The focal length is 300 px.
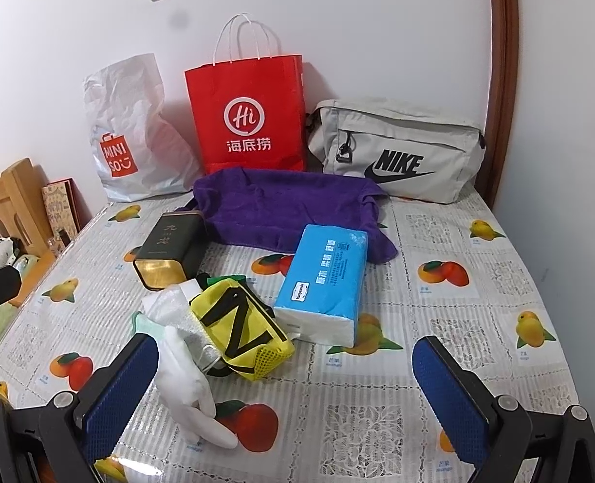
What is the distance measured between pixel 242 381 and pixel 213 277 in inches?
6.91

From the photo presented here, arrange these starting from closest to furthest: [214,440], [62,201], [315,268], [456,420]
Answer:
[456,420]
[214,440]
[315,268]
[62,201]

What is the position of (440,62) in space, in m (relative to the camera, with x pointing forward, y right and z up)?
(0.571, 0.349, 0.434)

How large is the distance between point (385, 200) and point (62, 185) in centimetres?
99.5

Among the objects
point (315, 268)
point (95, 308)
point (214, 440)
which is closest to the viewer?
point (214, 440)

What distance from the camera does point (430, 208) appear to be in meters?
0.56

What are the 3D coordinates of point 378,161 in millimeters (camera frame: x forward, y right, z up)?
(555, 157, 155)

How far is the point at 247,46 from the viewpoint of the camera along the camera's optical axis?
584mm

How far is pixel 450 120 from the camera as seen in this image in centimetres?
51.0

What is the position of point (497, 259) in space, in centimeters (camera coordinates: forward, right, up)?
(43.0, 34.4, -2.8)

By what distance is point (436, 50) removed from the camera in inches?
21.82

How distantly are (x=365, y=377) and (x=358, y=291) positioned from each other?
0.319 feet

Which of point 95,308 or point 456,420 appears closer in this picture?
point 456,420

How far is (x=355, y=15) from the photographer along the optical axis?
0.53m

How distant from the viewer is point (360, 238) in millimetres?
394

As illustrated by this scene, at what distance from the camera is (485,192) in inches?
28.36

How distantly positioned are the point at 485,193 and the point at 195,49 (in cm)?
84.9

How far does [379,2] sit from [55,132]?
1.01 m

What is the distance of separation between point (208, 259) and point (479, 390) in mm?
442

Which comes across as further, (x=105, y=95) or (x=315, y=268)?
(x=105, y=95)

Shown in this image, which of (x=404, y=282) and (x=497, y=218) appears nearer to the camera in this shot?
(x=404, y=282)

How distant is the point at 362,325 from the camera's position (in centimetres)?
35.2

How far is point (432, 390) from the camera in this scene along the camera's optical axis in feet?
0.28
